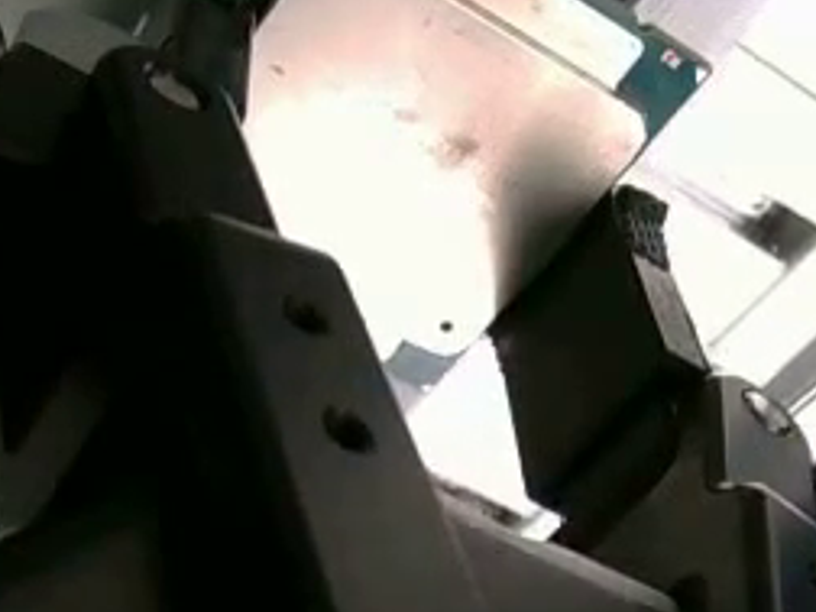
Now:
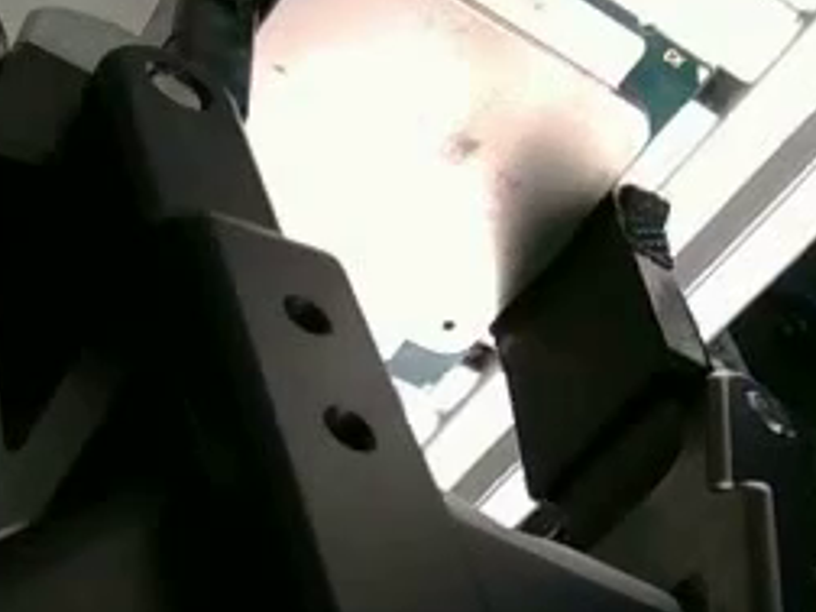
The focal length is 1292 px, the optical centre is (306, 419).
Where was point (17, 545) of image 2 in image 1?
on the gripper
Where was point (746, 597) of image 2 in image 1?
on the gripper
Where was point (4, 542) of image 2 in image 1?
on the gripper
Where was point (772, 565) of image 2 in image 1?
on the gripper
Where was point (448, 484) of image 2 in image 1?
out of view
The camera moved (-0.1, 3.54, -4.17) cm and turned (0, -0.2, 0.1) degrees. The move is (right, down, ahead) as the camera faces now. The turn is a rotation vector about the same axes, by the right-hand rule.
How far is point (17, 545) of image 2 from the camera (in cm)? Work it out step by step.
Same point in image 1: it moves with the camera, so can't triangulate
Depth: about 7.7 cm
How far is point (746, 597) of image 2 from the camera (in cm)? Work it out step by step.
Same point in image 1: it moves with the camera, so can't triangulate
Depth: about 10.0 cm
